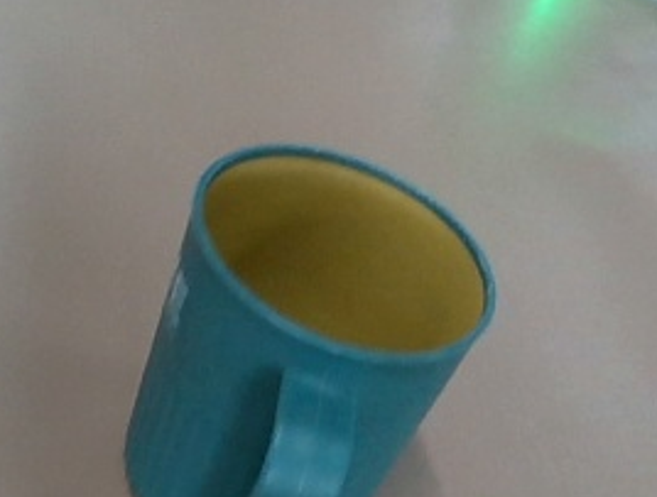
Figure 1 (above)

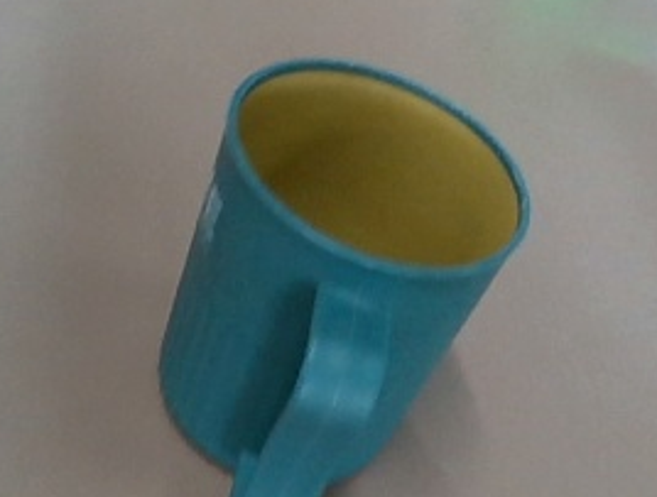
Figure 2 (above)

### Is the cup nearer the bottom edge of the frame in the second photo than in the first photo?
no

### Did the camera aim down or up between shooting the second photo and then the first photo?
up

